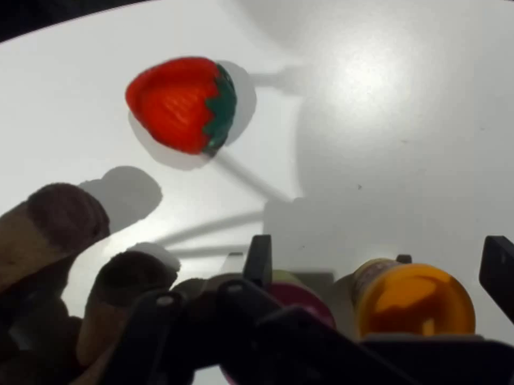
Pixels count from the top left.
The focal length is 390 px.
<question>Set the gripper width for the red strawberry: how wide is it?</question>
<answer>around 5 centimeters</answer>
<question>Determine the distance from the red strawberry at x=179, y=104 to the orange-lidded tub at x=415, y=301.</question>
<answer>around 13 centimeters</answer>
